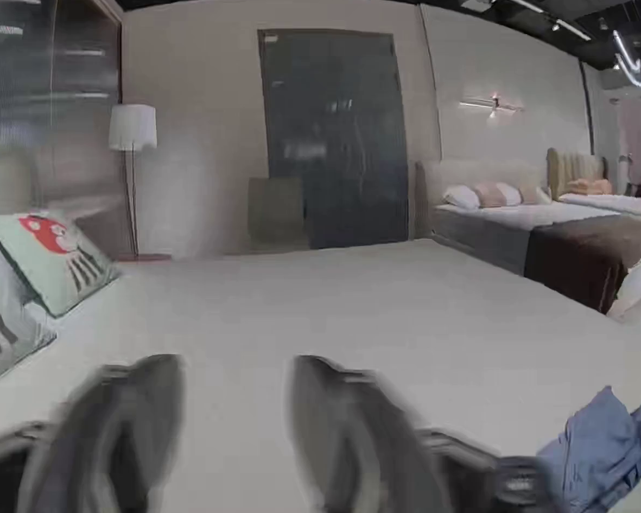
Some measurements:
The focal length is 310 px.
How far is point (207,487) away from point (175,270) (centimeters)? No need to be exact. Answer in JSON.
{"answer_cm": 97}
Distance to point (338,105) exceeds distance to point (103,282) by how much (centimeters)? No need to be exact. Answer in JSON.
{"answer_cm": 191}
Distance of point (338,105) relative to point (337,233) (centimeters)? No need to be exact. Answer in JSON.
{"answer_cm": 127}
Does point (207,487) or point (170,67) sit farther from the camera? Answer in JSON.
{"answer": "point (170,67)"}
Checking: how far is point (387,263) from point (170,67) (centimeters)? No need to be exact. Answer in JSON.
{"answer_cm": 267}
Estimate how far from the lens point (337,233) is. Give it in centimeters. No need to be exact. Answer in JSON.
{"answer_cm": 312}
Point (175,270) is how far from the camera (centimeters)? No need to be exact. Answer in JSON.
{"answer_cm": 112}
